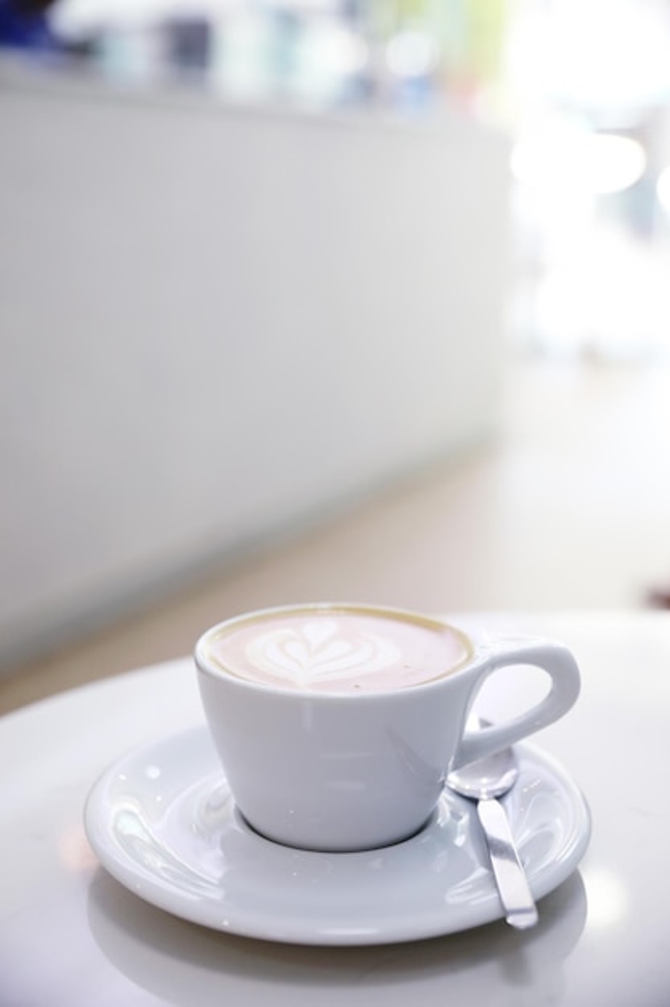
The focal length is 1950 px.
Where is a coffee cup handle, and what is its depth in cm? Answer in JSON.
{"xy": [532, 715], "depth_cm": 63.2}
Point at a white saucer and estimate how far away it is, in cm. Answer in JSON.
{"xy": [317, 890], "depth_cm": 57.2}
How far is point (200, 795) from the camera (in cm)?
63.9
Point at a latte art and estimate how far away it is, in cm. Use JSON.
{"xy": [338, 649], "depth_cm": 64.6}
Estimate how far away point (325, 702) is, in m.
0.588
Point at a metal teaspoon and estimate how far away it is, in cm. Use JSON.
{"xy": [498, 830], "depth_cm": 60.2}
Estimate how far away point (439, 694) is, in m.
0.602
